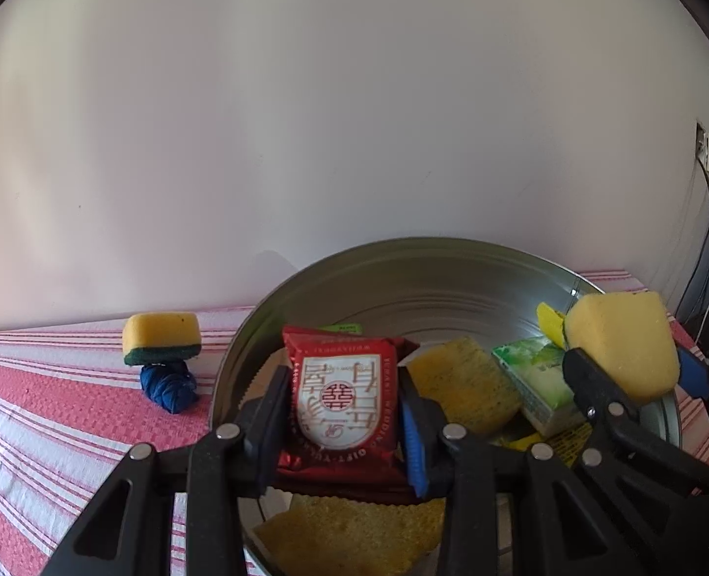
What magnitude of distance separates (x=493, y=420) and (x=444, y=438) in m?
0.09

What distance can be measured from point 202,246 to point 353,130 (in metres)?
0.17

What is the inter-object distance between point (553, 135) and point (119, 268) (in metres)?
0.46

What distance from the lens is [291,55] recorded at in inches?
6.77

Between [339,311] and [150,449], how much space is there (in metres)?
0.17

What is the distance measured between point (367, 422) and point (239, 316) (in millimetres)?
213

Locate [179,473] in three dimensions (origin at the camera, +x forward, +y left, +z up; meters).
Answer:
(0.061, 0.047, -0.050)

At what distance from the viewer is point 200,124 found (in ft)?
0.63

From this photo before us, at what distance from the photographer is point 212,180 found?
220 mm

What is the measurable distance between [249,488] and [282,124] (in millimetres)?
228

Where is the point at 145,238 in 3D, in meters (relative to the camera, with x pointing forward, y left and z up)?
(0.237, 0.199, 0.049)

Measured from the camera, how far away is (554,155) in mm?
230

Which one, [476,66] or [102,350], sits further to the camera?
[102,350]

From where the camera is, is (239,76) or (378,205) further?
(378,205)

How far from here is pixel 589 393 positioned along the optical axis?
0.325ft

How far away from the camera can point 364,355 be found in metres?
0.10

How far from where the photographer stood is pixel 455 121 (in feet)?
0.69

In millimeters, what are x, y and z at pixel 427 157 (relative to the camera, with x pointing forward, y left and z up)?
(229, -61, 108)

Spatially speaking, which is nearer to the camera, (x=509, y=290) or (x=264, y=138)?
(x=264, y=138)

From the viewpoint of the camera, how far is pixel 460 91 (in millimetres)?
197

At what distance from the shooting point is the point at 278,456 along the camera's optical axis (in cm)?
8.4
